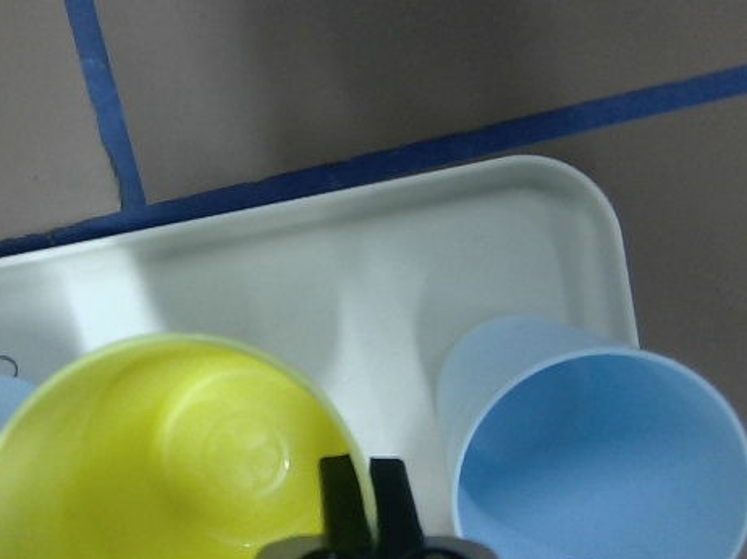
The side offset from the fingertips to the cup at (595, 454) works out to 8.1 cm to the right.
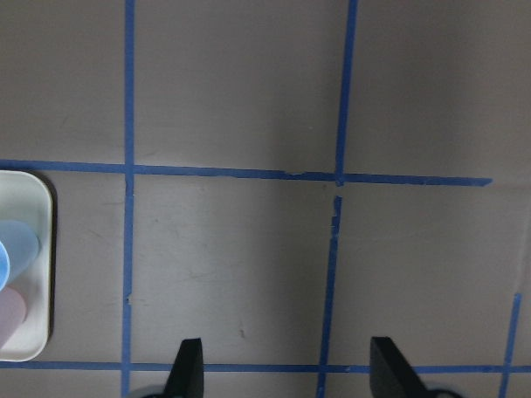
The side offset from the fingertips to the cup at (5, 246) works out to 24.9 cm to the left.
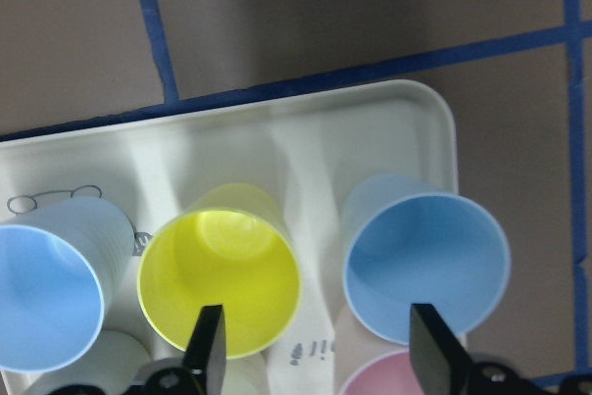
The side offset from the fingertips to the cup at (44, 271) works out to 15.0 cm to the left.
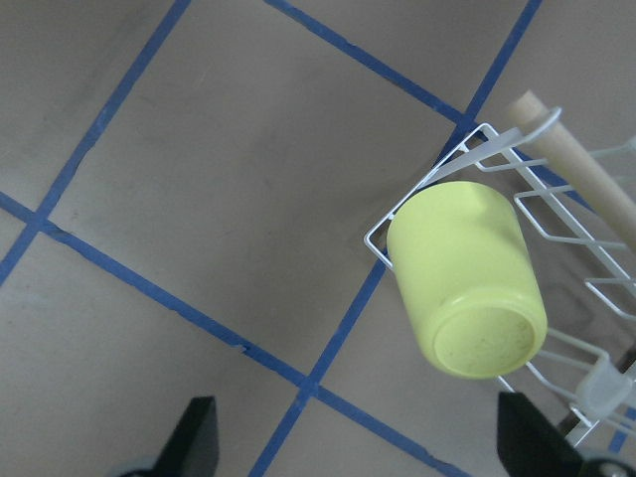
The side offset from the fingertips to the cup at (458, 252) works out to 5.3 cm to the right.
